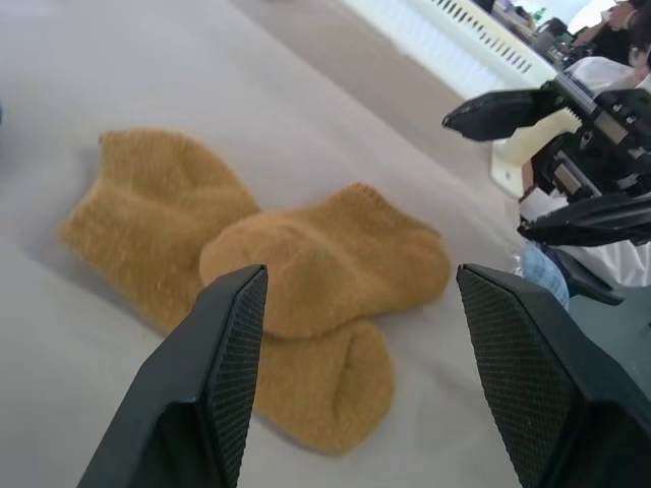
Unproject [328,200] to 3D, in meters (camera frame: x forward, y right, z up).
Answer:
(0.234, 0.000, 0.027)

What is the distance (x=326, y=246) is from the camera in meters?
0.192

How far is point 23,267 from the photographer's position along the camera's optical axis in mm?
135

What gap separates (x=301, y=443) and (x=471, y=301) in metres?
0.086

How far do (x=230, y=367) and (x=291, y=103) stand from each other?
0.266 meters

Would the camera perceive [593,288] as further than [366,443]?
Yes

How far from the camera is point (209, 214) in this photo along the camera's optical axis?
7.13 inches

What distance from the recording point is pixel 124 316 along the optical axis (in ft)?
0.468

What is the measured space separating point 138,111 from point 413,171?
0.213 meters

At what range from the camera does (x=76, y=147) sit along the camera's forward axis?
17.6 cm

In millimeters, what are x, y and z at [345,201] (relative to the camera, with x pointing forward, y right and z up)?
(236, 10, 26)

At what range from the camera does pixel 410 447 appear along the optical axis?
0.168 metres

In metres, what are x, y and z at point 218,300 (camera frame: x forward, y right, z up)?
(0.078, -0.021, -0.010)

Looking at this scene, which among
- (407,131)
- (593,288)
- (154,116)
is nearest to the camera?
(154,116)

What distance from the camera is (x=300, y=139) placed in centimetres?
27.4

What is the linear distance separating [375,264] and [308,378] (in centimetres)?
7.9

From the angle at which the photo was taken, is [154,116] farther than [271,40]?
No

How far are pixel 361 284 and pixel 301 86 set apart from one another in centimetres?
20.1

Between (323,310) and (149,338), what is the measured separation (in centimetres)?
7.0

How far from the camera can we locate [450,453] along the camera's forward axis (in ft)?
0.578

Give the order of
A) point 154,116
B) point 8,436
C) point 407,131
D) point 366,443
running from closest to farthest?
1. point 8,436
2. point 366,443
3. point 154,116
4. point 407,131

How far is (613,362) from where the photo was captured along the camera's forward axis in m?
0.062

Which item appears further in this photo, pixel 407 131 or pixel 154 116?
pixel 407 131
